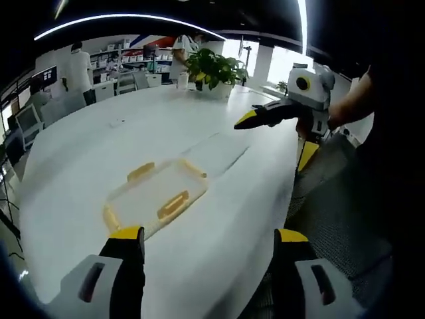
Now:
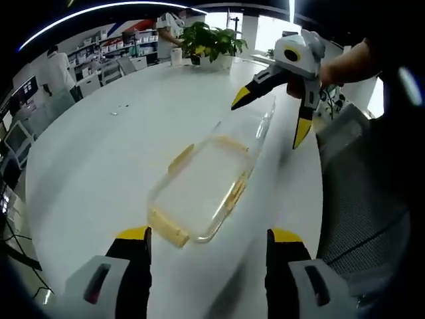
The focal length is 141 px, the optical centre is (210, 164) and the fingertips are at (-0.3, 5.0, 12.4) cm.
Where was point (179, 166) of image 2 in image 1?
[139, 179]
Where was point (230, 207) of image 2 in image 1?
[165, 219]
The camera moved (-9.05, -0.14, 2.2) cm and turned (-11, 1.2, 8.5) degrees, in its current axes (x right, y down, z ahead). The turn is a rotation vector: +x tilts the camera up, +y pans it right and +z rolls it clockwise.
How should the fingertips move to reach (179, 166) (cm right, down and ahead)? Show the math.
Same point in image 1: (139, 179)
Lens distortion: too large to triangulate
Depth ≈ 23.5 cm
Right of the camera = (x - centre x) * depth / focal length = (179 - 210) * 23.5 / 141 = -5.2 cm
Down from the camera = (y - centre y) * depth / focal length = (166 - 164) * 23.5 / 141 = 0.3 cm
Offset = (right, down, depth) - fingertips = (-5.2, 0.3, 23.5) - (-0.3, 5.0, 12.4) = (-4.9, -4.7, 11.1) cm
If I closed now, would that point be between the fingertips? no
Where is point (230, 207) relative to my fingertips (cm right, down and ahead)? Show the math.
Same point in image 1: (165, 219)
Lens distortion: too large to triangulate
Depth ≈ 18.6 cm
Right of the camera ≈ 2.8 cm
Down from the camera ≈ 5.8 cm
Offset = (right, down, depth) - fingertips = (2.8, 5.8, 18.6) - (-0.3, 5.0, 12.4) = (3.1, 0.8, 6.2) cm
If I closed now, would that point be between the fingertips? no
